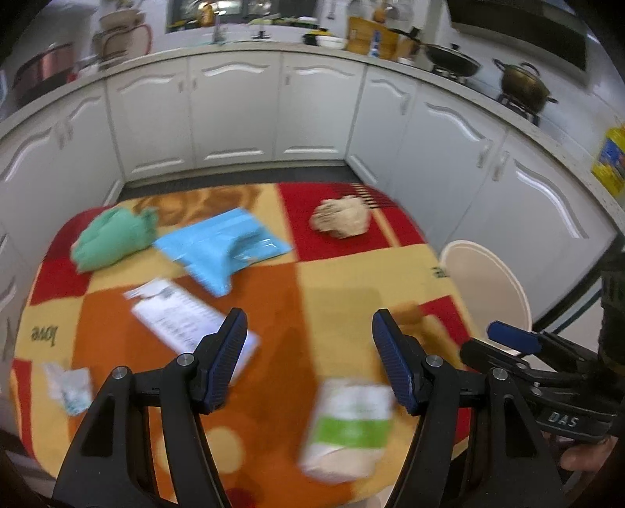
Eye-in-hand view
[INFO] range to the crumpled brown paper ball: 264 millimetres.
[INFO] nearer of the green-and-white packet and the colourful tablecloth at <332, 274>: The green-and-white packet.
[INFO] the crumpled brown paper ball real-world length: 75 millimetres.
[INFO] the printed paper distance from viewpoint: 174 millimetres.
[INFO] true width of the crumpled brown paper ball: 46 millimetres.
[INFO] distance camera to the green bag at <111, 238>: 196 millimetres.
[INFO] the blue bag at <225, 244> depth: 194 millimetres.
